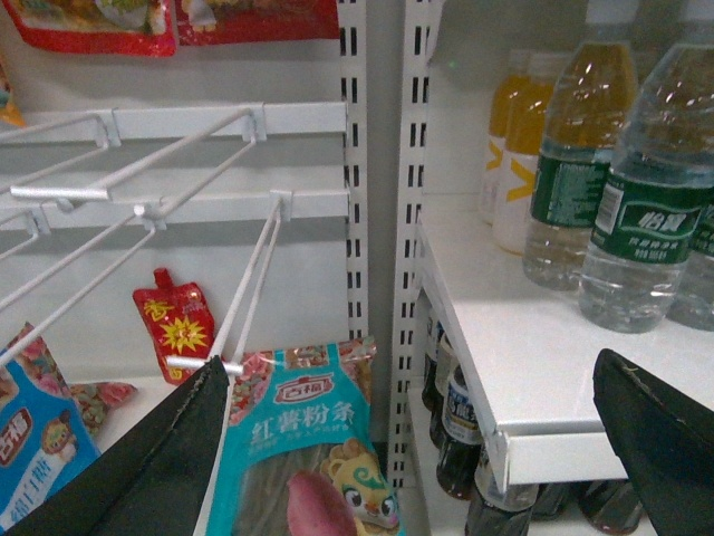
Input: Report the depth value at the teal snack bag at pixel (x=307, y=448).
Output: 50.1 cm or so.
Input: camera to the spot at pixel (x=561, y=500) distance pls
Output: About 52.5 cm.
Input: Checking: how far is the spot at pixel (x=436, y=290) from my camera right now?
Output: Roughly 45.6 cm from the viewpoint.
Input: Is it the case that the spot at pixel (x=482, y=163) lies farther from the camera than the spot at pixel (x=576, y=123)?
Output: yep
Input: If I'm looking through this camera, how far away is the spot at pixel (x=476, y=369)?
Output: The depth is 31.4 cm.
